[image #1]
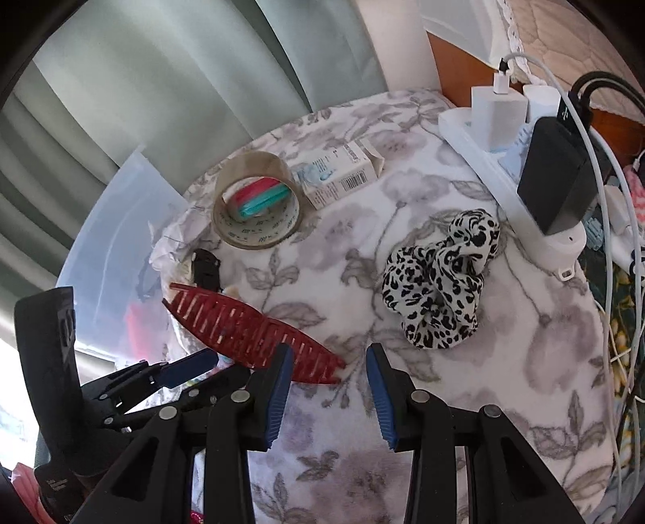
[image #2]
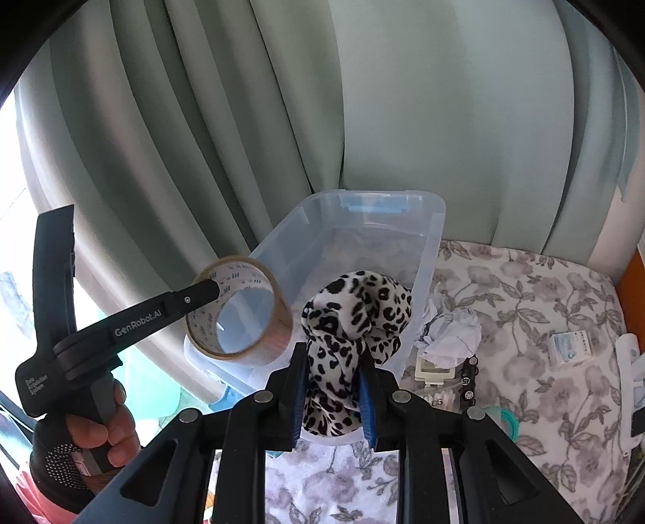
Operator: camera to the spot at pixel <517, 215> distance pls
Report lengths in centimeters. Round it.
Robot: 30 cm
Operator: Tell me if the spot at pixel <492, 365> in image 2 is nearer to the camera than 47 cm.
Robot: yes
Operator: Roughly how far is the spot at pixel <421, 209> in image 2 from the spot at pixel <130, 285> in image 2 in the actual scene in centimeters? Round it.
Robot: 37 cm
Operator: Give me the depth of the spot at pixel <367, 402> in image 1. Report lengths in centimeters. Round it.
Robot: 14 cm
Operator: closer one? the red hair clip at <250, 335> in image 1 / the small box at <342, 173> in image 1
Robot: the red hair clip
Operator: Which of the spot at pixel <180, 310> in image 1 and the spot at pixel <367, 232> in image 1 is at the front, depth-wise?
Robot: the spot at pixel <180, 310> in image 1
